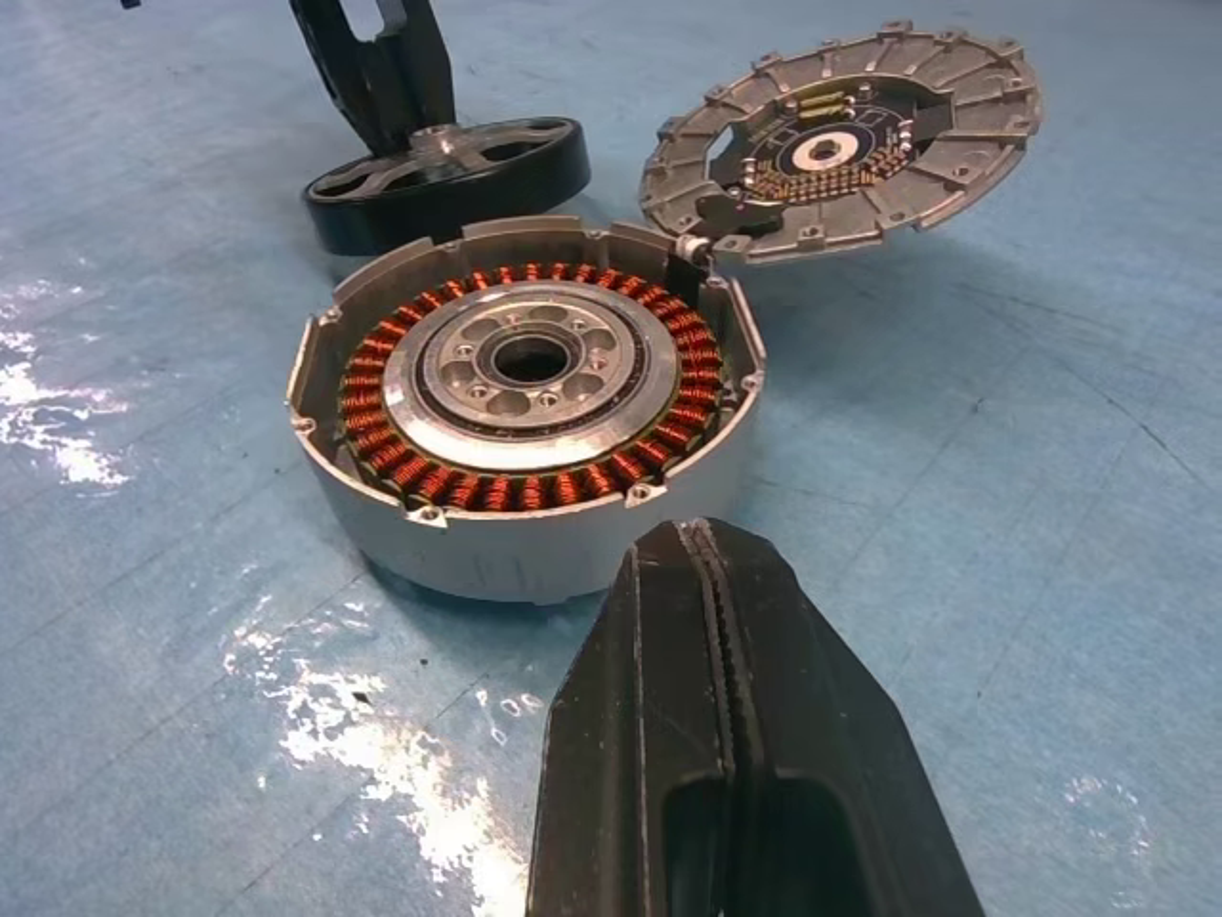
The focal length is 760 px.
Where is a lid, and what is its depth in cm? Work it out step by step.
Pixel: (842, 144)
Opposite edges: (640, 197), (1037, 92)
Size in the image = sqrt((1037 - 640)^2 + (197 - 92)^2) = 411 px
Actual size ≈ 9.3 cm
Depth = focal length * actual size / size in the image = 760 * 9.3 / 411 = 17.2 cm
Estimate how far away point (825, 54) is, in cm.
20.9
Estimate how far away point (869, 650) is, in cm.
14.3
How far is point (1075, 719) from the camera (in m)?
0.132
